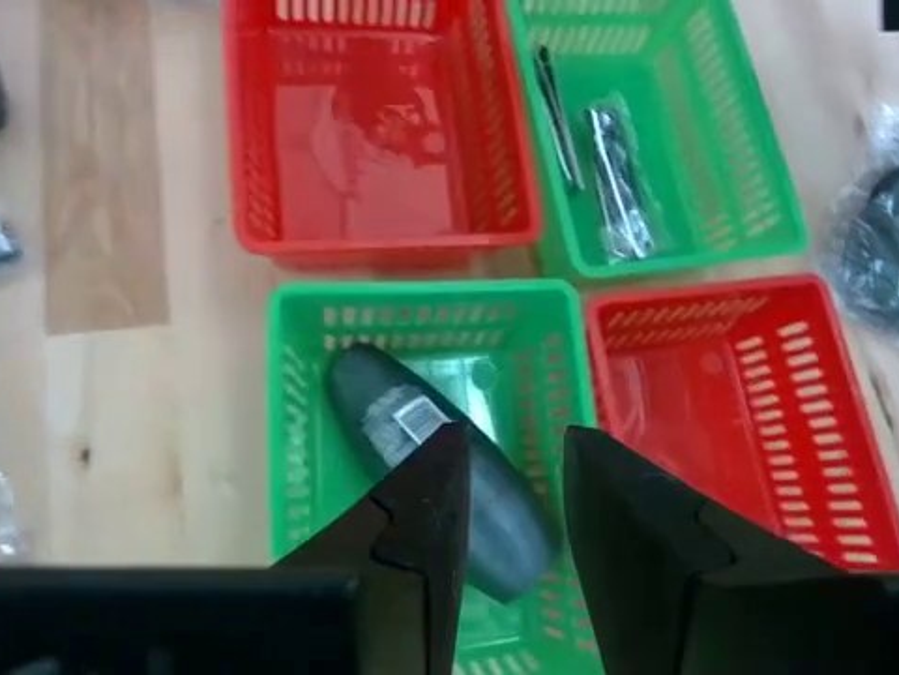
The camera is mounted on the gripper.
(1) Which way should the end effector shift to line up with the red basket seen at 731,400, left or right?
Solution: right
(2) what move, relative to the hand itself, reaches the green basket seen at 652,53
Measure in cm.
Solution: right: 9.4 cm, up: 8.8 cm, forward: 26.7 cm
(3) would 7.2 cm of forward travel leave the gripper short of the red basket seen at 731,400
Return a boolean.
Solution: true
